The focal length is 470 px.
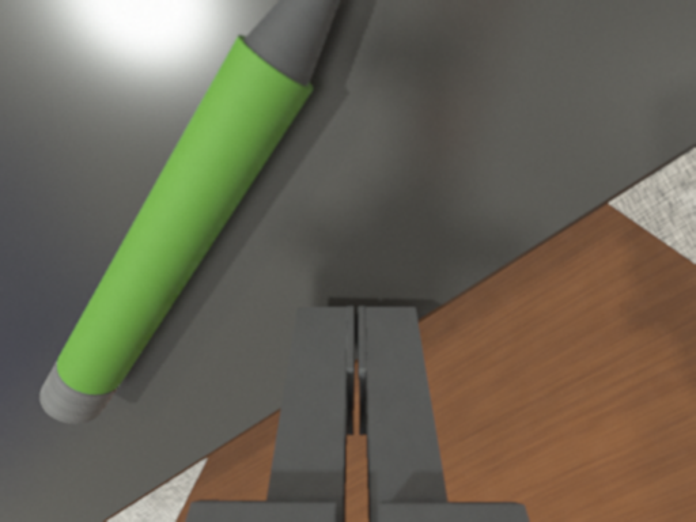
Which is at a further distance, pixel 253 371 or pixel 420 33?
pixel 253 371

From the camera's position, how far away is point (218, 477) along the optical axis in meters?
0.91

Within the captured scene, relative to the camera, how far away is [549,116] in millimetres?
107

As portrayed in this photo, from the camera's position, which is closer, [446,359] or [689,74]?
[689,74]

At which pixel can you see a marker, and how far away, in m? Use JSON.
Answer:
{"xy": [190, 203], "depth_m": 0.106}

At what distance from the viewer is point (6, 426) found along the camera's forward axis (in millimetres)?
166

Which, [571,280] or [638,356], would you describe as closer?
[638,356]

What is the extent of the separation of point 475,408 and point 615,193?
50.2cm

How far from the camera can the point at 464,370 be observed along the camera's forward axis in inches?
25.31

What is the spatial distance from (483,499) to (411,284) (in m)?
0.41

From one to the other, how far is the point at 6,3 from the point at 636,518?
1.487ft

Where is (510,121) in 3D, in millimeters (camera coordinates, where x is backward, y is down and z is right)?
(-109, -32, 37)

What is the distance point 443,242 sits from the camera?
0.399 ft

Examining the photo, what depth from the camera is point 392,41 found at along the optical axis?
0.10m

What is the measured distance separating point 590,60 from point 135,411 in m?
0.16

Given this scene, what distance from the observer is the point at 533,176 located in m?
0.11

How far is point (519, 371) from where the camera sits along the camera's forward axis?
1.851ft

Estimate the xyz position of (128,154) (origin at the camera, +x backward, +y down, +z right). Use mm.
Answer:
(-122, -28, -57)
